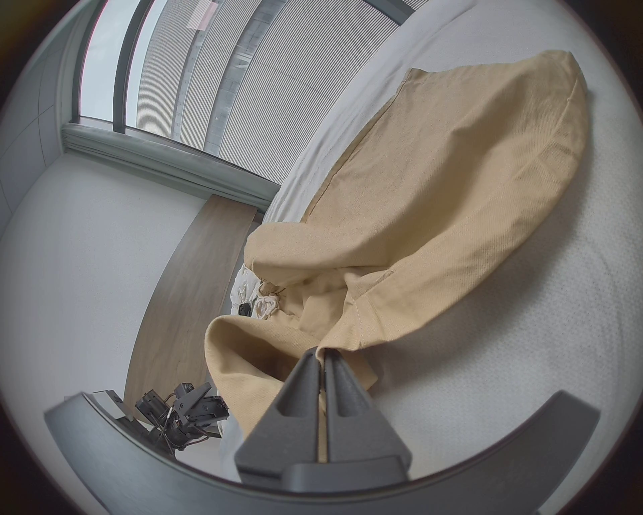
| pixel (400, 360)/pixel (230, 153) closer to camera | pixel (400, 360) |
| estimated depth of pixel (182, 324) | 70.7 cm |
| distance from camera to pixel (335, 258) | 10.9 cm |
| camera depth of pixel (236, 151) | 107.8 cm |
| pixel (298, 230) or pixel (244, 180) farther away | pixel (244, 180) |
